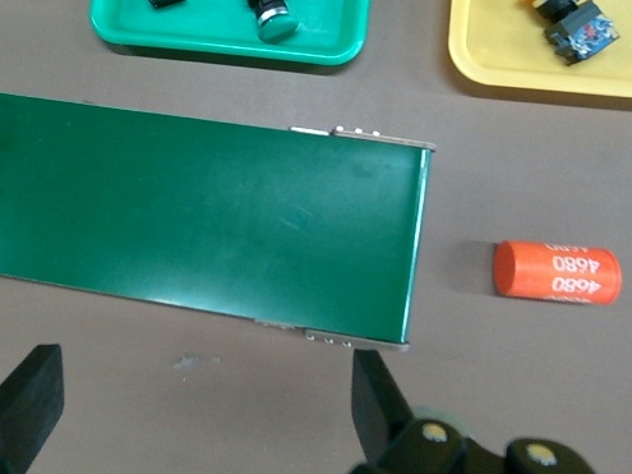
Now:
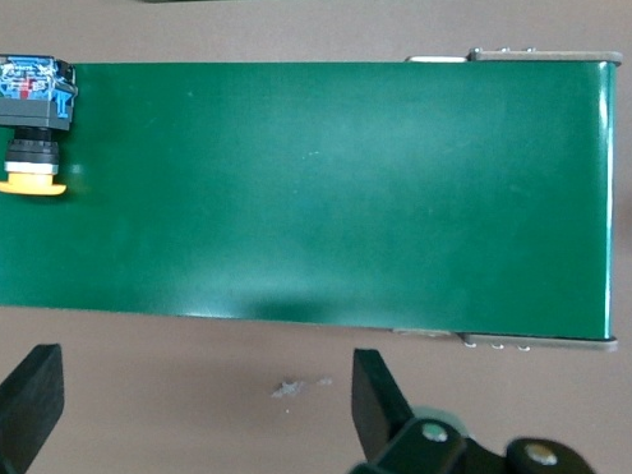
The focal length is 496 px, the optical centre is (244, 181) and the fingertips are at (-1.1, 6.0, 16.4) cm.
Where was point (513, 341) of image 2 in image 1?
[340, 338]
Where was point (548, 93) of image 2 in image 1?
[382, 166]
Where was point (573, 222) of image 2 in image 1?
[388, 259]
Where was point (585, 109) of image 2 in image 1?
[406, 180]
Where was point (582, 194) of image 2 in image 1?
[397, 241]
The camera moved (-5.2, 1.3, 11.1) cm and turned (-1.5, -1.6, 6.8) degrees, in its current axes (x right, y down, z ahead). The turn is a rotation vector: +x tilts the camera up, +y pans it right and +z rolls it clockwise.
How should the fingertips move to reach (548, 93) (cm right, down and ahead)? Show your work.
Same point in image 1: (382, 166)
Lens distortion: small
Without the rotation = (382, 166) rotated by (1.5, 1.6, -6.8) degrees = (394, 136)
Disparity in x = 394 - 548 = -154 px
Pixels from centre = 394 - 244 = 150 px
Depth = (focal length * move right - pixels from centre * move ahead) / disparity = (496 * (-5.2) - 150 * 11.1) / (-154) = (-2579.2 - 1665) / (-154) = -4244.2 / (-154) = 27.6 cm
Right of the camera = (x - centre x) * depth / focal length = (548 - 244) * 27.6 / 496 = 16.9 cm
Down from the camera = (y - centre y) * depth / focal length = (93 - 181) * 27.6 / 496 = -4.9 cm
Offset = (right, down, depth) - fingertips = (16.9, -4.9, 27.6) - (-1.1, 6.0, 16.4) = (18.0, -10.9, 11.2) cm
Between the fingers? no
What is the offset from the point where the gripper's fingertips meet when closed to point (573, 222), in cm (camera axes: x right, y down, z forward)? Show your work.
Same point in image 1: (388, 259)
Lens distortion: small
Without the rotation = (388, 259) rotated by (1.5, 1.6, -6.8) degrees = (410, 228)
Disparity in x = 410 - 573 = -163 px
Pixels from centre = 410 - 244 = 166 px
Depth = (focal length * move right - pixels from centre * move ahead) / disparity = (496 * (-5.2) - 166 * 11.1) / (-163) = (-2579.2 - 1842.6) / (-163) = -4421.8 / (-163) = 27.1 cm
Right of the camera: about 18.2 cm
Down from the camera: about 2.3 cm
Offset = (right, down, depth) - fingertips = (18.2, 2.3, 27.1) - (-1.1, 6.0, 16.4) = (19.3, -3.7, 10.7) cm
Between the fingers? no
